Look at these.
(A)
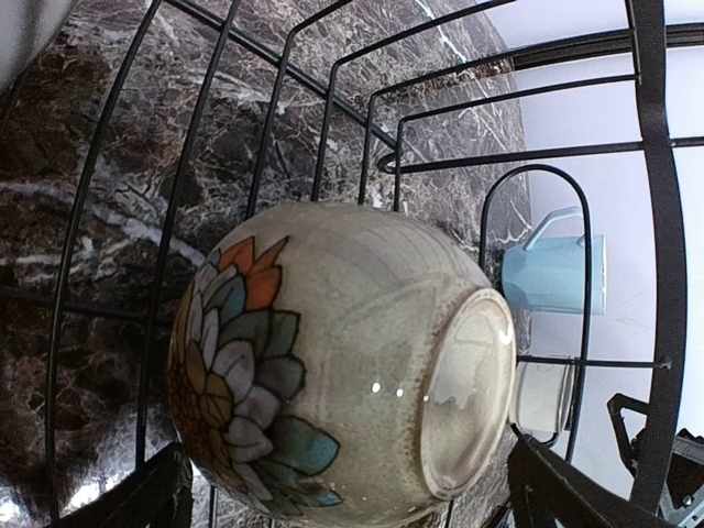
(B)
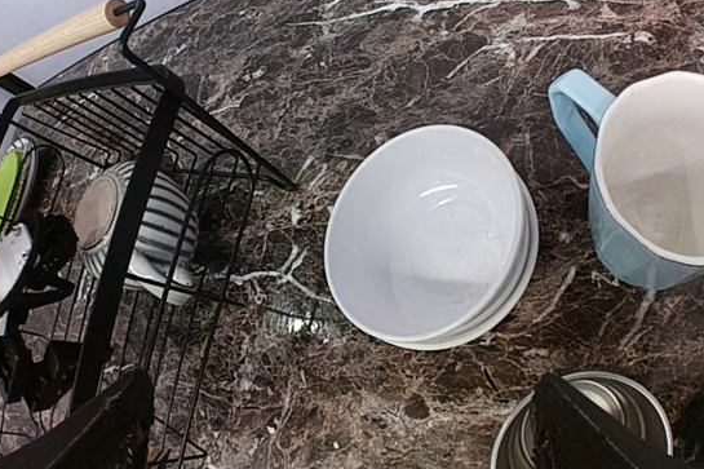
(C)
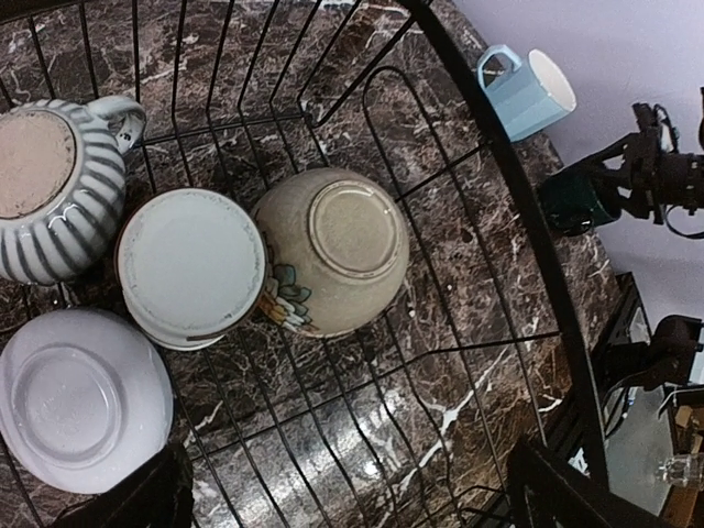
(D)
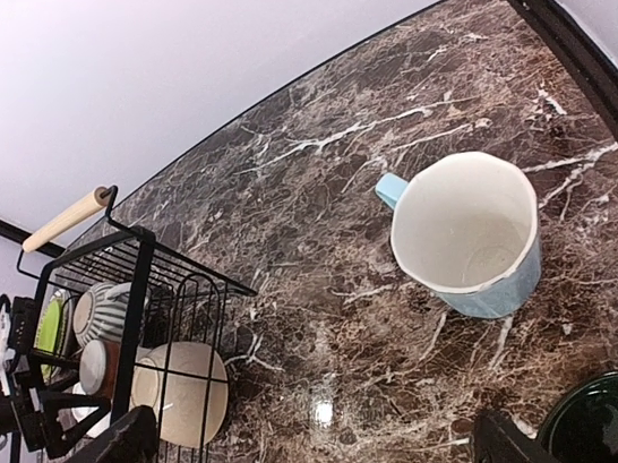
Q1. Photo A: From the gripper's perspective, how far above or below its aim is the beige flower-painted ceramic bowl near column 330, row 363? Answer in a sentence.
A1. Relative to where the jaws point in the wrist view, the beige flower-painted ceramic bowl near column 330, row 363 is 4.2 centimeters up.

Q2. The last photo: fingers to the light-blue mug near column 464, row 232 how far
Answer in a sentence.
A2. The separation between the fingertips and the light-blue mug near column 464, row 232 measures 20.8 centimeters.

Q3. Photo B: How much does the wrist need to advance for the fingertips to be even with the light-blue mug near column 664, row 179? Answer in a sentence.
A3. For the fingertips to be even with the light-blue mug near column 664, row 179, the arm must advance 13.1 centimeters.

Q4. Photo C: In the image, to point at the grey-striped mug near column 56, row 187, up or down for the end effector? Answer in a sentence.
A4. For the jaws to point directly at the grey-striped mug near column 56, row 187, the camera frame direction is up.

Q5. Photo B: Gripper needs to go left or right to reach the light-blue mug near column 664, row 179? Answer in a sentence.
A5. To line up with the light-blue mug near column 664, row 179, the gripper must shift right.

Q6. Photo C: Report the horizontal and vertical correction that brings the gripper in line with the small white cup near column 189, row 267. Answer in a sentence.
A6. Lining up the fingers on the small white cup near column 189, row 267 means moving them 6.6 centimeters left and 2.6 centimeters up.

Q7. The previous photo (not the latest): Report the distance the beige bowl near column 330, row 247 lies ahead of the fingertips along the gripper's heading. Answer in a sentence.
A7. Along the tool axis, the beige bowl near column 330, row 247 sits beyond the tool tip by 12.6 centimeters.

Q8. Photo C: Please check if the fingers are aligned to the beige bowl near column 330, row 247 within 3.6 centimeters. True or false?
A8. True.

